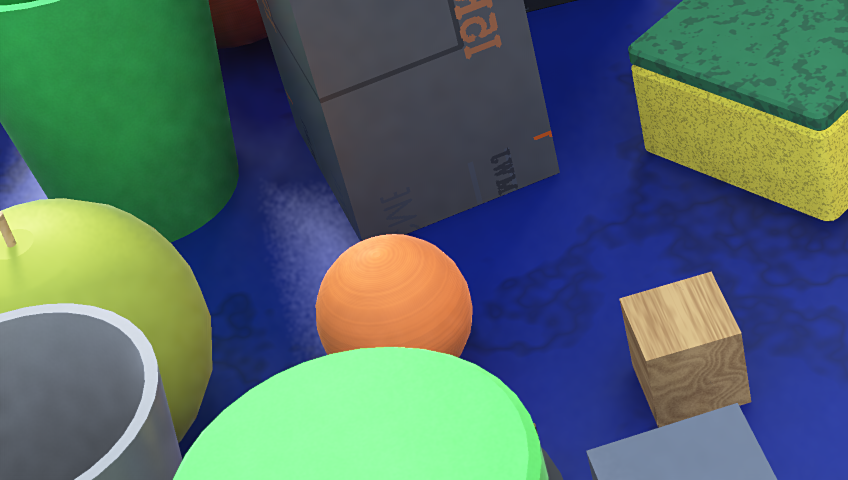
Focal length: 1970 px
Prompt: If you stretched a string from the cube at (686, 349) straight to point (660, 317), how long would it be? Give it in millimetres.
Response: Point (660, 317) lies at a distance from the cube at (686, 349) of about 14 mm.

Prompt: Which has the lower depth value, the ball at (394, 298) or point (322, 159)?
Response: Measured from the camera, the closer of the ball at (394, 298) and point (322, 159) is the ball at (394, 298).

Prompt: How far back from the lens is point (583, 435)? Give it in millimetres.
Response: The distance from the camera to point (583, 435) is 518 mm.

